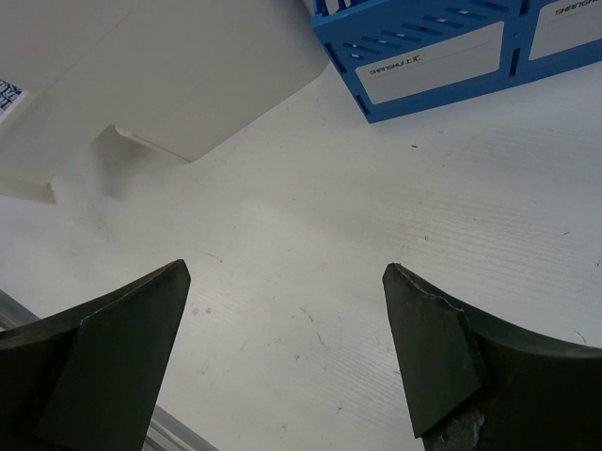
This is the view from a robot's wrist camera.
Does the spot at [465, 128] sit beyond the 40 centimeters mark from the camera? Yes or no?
No.
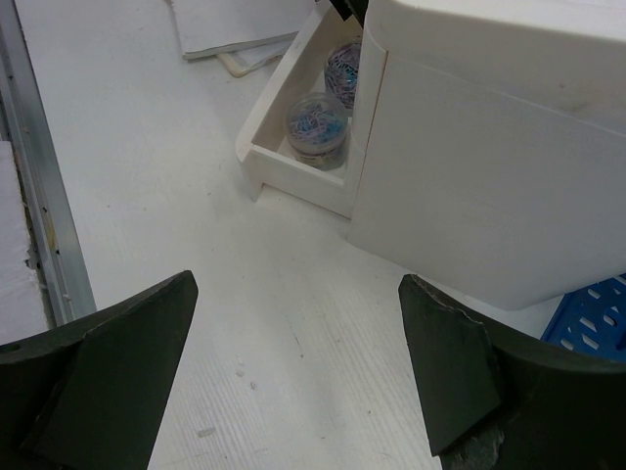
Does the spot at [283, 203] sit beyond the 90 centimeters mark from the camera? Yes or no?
No.
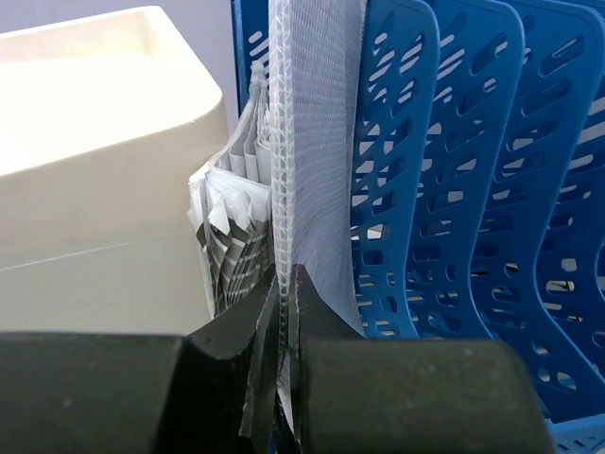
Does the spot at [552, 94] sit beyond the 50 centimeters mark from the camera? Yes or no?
No.
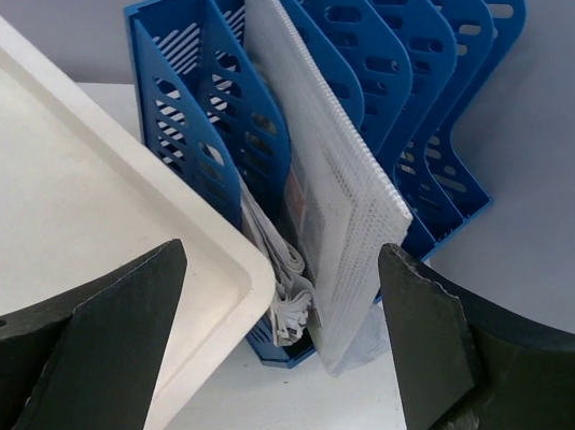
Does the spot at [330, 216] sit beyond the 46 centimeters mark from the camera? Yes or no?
No.
